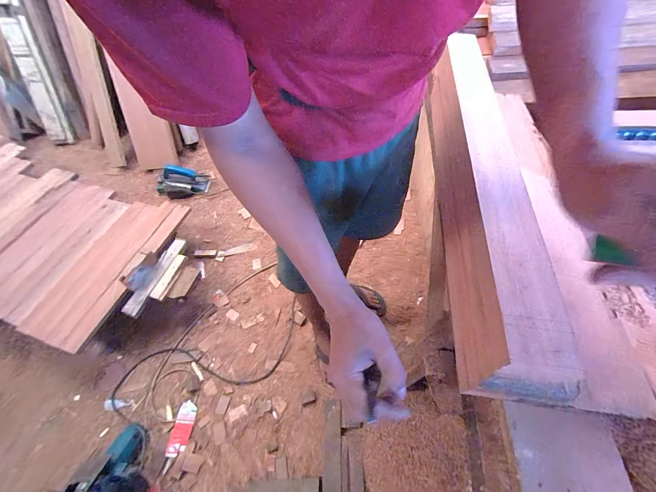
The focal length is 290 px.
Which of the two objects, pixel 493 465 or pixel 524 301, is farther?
pixel 493 465

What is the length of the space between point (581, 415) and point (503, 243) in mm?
238

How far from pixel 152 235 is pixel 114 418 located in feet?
2.227

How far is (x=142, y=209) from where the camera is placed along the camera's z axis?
1.284m

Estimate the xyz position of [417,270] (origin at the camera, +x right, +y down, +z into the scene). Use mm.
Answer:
(404, 112, 1314)

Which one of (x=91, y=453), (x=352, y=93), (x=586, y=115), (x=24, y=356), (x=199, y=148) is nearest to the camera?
(x=586, y=115)

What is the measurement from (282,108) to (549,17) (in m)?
0.282

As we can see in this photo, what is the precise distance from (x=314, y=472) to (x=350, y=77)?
1.040 meters

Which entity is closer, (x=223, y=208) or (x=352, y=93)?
(x=352, y=93)

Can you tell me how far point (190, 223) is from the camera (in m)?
1.522

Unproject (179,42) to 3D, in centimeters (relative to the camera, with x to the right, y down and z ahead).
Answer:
(-11.4, -15.6, 22.3)

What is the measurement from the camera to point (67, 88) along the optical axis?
1888mm

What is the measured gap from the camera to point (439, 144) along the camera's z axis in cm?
63.5

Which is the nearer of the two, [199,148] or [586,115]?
[586,115]

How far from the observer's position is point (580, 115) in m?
0.232

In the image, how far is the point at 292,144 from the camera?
433mm

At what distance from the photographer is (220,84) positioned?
0.258 meters

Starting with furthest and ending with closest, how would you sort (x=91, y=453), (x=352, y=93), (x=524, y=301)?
(x=91, y=453), (x=352, y=93), (x=524, y=301)

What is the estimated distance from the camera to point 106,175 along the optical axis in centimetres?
182.0

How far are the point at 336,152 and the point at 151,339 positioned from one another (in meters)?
1.169

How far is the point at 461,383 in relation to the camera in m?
0.369

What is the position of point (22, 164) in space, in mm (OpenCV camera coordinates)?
(-1661, -444, 1577)

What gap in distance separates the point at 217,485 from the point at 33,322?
838mm
